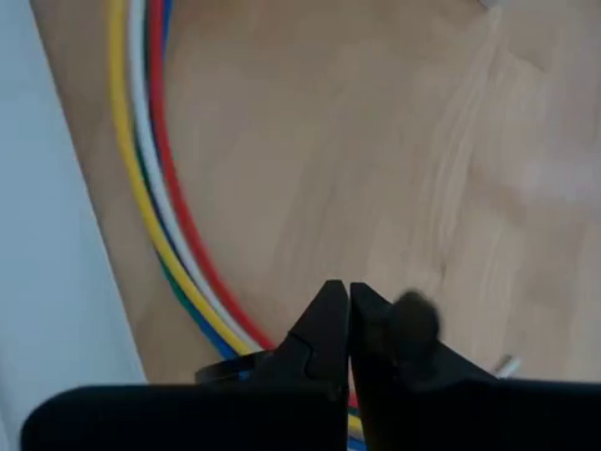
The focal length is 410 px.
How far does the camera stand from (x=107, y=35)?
0.17m

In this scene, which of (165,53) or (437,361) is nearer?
(437,361)

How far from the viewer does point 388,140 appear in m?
0.21

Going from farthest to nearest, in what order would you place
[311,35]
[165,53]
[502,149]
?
[502,149]
[311,35]
[165,53]

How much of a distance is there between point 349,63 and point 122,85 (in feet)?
0.36

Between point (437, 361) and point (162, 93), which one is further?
point (162, 93)

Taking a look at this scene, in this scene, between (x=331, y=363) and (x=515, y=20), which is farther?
(x=515, y=20)

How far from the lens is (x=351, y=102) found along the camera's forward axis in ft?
0.67

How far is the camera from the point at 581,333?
235 mm

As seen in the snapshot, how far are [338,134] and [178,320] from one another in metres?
0.11

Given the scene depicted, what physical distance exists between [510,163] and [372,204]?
96 millimetres

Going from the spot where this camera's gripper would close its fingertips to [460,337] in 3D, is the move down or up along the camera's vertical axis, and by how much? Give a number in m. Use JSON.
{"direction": "down", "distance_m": 0.038}

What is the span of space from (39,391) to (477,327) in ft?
0.65

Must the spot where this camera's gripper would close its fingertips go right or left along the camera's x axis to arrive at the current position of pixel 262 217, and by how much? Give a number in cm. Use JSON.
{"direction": "left", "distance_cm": 2.7}

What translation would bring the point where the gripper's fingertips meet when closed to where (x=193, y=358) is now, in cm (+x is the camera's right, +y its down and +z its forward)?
(-5.4, 3.5, 5.5)

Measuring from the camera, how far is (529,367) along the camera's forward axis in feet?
0.72

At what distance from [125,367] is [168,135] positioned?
9.5cm

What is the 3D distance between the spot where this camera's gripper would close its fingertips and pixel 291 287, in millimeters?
75

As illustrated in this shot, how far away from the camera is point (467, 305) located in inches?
8.31

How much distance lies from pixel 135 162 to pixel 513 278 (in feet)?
0.66

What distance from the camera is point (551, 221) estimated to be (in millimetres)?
239

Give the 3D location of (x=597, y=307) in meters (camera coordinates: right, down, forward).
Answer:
(0.179, 0.049, 0.243)

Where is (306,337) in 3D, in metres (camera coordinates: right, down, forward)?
(0.001, 0.020, 0.072)

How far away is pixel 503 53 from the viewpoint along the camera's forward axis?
0.24m

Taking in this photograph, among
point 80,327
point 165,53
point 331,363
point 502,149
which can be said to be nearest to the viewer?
point 331,363

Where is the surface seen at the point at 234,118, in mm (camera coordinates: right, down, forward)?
(-30, -48, 184)

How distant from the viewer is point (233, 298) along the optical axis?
0.17 meters
